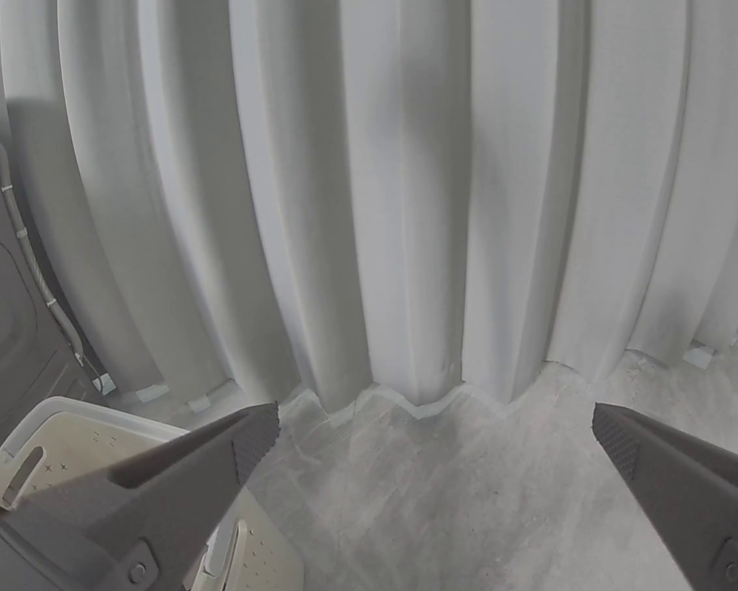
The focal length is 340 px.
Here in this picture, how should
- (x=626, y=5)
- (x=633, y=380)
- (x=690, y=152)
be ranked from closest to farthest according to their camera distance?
1. (x=626, y=5)
2. (x=690, y=152)
3. (x=633, y=380)

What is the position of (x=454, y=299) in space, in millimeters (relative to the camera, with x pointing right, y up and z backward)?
(165, -10, -650)

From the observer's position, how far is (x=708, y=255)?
502 millimetres

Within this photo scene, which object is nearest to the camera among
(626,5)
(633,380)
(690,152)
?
(626,5)

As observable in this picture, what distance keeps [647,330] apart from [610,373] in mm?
145

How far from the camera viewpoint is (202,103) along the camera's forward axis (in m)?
0.474

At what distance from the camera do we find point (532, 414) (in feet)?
2.322

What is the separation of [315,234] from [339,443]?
45.5 cm

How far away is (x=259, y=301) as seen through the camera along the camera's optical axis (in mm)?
697

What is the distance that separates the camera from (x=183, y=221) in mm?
574

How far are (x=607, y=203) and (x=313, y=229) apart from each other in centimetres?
53.8

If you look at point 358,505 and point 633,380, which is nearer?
point 358,505

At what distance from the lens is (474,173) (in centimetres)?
53.2

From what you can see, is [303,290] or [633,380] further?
[633,380]

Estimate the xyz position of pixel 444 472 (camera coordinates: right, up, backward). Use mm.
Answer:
(139, -356, -641)

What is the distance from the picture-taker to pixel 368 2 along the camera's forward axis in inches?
14.94

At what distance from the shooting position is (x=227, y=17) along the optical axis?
1.408ft

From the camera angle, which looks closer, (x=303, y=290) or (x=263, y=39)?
(x=263, y=39)

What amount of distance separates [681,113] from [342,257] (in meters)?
0.671

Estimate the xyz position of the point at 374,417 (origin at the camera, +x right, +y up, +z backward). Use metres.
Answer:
(0.008, -0.282, -0.782)

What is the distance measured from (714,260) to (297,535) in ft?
3.278

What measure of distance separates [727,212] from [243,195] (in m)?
0.962

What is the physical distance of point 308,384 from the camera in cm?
80.2
